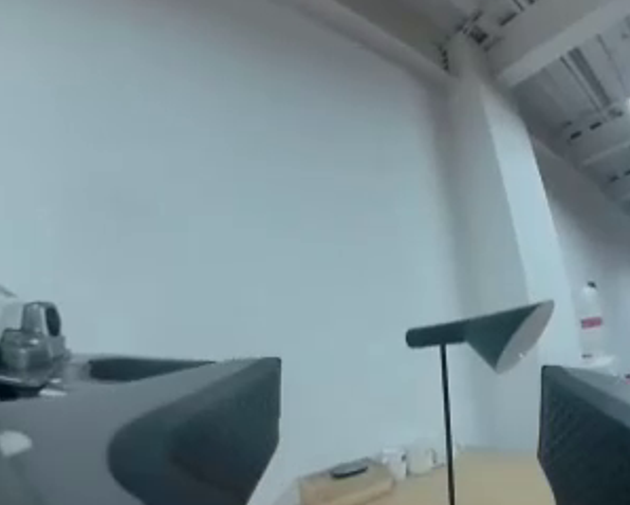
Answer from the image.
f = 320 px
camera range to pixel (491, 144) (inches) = 53.2
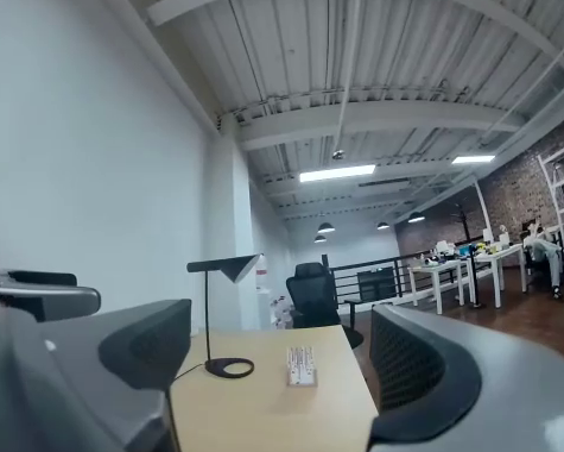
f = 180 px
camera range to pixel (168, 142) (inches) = 43.3
